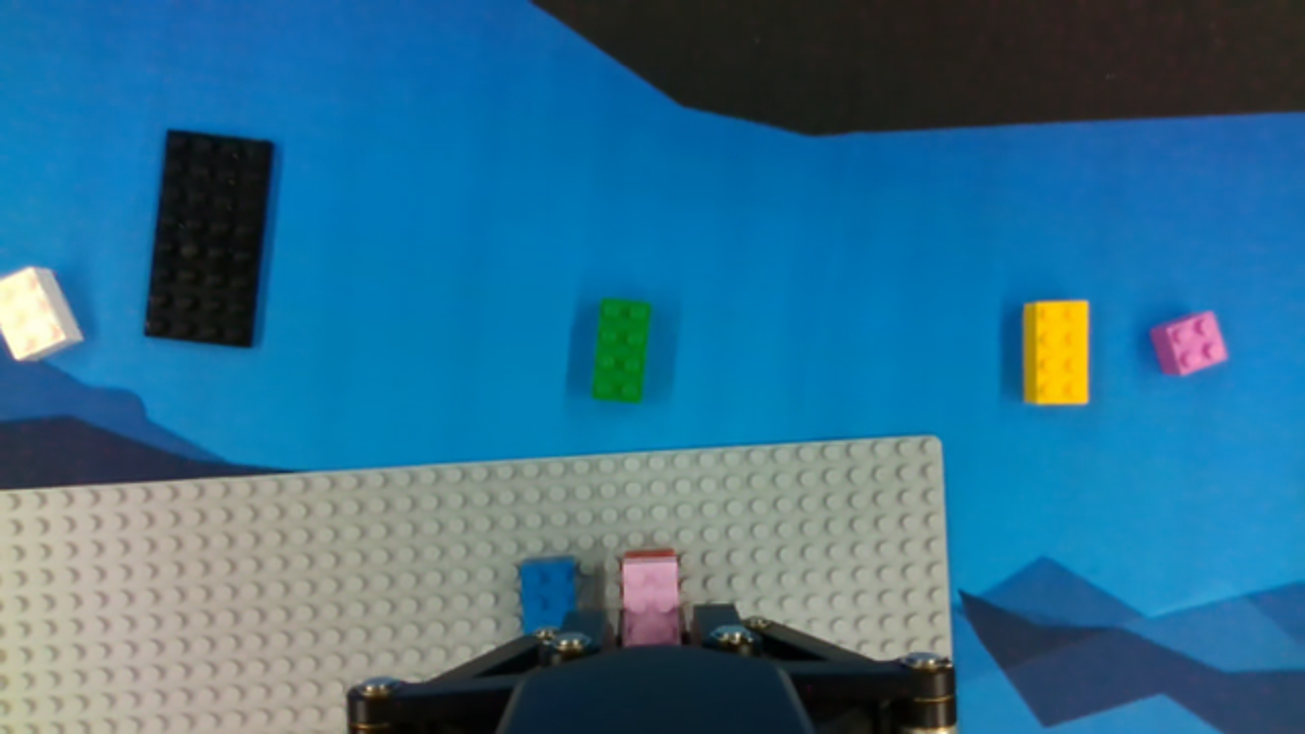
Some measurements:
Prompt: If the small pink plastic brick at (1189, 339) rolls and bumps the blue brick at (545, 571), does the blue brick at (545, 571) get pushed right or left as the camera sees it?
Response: left

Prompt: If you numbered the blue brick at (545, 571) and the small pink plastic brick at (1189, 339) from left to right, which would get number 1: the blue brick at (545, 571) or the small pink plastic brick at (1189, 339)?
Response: the blue brick

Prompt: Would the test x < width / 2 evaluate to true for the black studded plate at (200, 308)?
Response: yes

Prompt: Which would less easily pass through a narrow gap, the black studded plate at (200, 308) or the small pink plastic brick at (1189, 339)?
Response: the black studded plate

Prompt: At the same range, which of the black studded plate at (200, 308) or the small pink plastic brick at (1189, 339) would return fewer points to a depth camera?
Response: the small pink plastic brick

